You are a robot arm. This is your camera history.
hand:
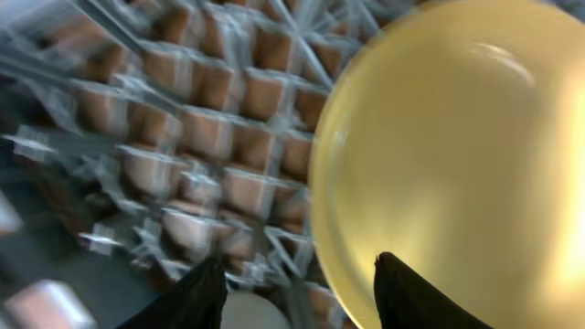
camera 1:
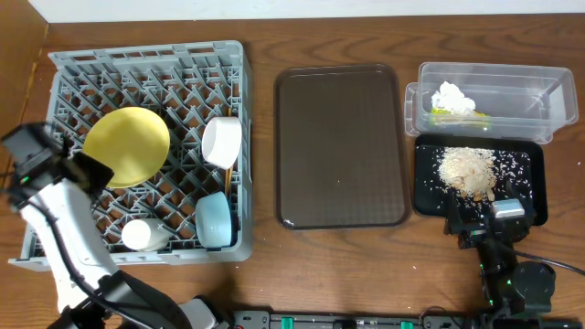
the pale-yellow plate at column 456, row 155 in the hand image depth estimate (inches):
8.6
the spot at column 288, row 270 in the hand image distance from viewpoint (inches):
9.0
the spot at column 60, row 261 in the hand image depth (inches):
6.7
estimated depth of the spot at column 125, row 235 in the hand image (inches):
8.3
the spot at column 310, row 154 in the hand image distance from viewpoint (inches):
9.4
